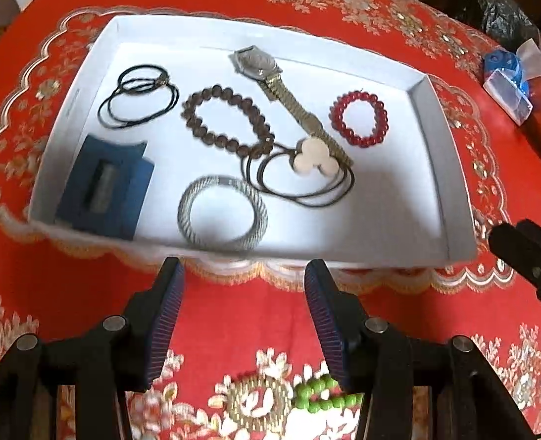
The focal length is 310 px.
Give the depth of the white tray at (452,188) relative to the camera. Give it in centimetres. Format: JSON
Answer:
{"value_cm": 25.3}
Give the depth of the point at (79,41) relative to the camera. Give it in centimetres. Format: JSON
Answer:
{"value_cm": 23.2}
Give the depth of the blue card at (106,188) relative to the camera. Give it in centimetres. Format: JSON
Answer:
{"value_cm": 17.4}
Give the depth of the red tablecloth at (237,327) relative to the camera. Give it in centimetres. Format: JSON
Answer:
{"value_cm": 19.1}
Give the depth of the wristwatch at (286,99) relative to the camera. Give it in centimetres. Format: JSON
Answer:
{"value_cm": 25.3}
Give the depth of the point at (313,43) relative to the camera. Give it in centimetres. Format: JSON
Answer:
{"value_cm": 25.9}
